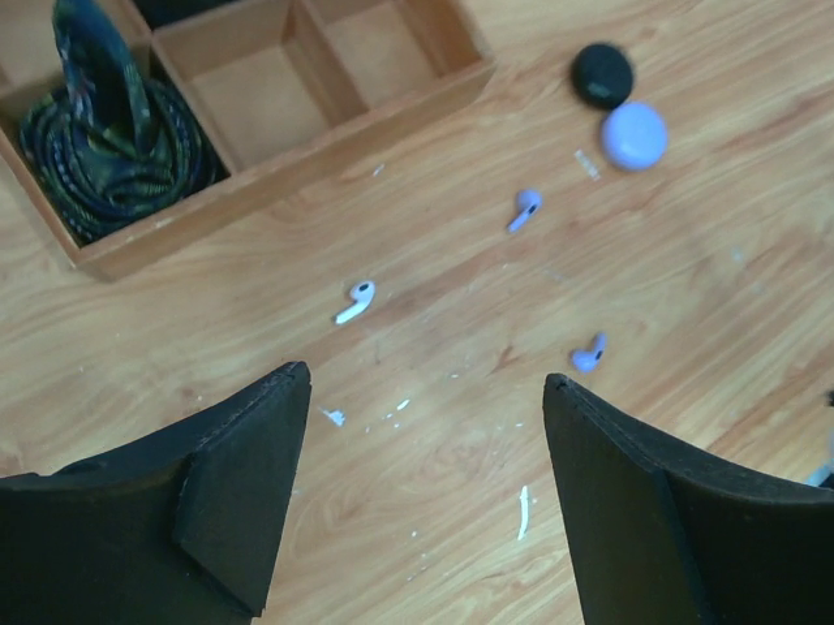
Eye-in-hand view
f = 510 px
What distance is the lilac puck at (x=635, y=139) from the robot's fingertips? I need it in inches. Answer in JSON.
Answer:
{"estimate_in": 11.8}
how far from the black puck at (x=601, y=70) are the gripper tips right now
I need it in inches. Answer in JSON.
Answer:
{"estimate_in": 12.5}
Are my finger tips less than 10 in off from the white earbud at (x=362, y=293)? Answer in JSON.
Answer:
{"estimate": true}
